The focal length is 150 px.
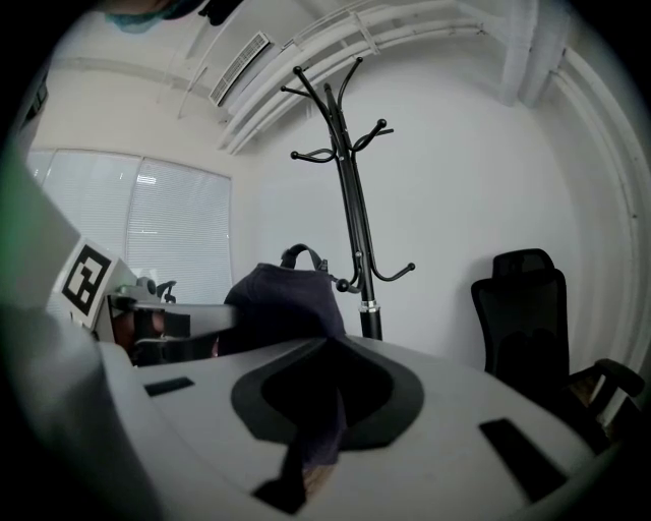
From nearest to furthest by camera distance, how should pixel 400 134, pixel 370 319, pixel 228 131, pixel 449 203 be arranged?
1. pixel 370 319
2. pixel 449 203
3. pixel 400 134
4. pixel 228 131

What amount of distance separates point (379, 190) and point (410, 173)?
22.5 cm

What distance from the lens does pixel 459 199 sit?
0.673m

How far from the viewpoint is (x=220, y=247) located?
59.47 inches

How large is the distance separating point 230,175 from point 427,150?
2.133 meters

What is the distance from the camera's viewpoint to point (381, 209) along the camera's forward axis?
93.5 centimetres

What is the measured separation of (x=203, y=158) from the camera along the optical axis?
4.558ft

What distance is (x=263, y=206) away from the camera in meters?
1.679

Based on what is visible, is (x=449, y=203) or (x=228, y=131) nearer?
(x=449, y=203)

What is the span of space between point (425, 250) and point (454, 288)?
0.269m

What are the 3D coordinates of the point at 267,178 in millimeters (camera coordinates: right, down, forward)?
(-743, -977, 1684)

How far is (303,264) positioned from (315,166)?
882mm

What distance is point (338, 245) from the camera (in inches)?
44.34

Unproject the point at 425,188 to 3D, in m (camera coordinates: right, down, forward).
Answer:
(0.583, -0.414, 0.777)

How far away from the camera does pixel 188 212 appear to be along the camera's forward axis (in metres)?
1.272

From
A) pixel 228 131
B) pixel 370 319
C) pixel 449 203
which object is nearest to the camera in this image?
pixel 370 319

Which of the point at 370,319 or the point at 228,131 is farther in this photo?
the point at 228,131

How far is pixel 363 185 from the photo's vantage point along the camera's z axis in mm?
1001

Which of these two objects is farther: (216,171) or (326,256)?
(216,171)

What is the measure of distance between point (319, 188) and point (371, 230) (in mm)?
593

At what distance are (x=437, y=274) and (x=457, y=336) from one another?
1.283ft

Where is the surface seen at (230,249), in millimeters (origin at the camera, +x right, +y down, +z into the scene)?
(-1116, -98, 1587)

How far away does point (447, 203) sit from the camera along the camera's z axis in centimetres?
71.5
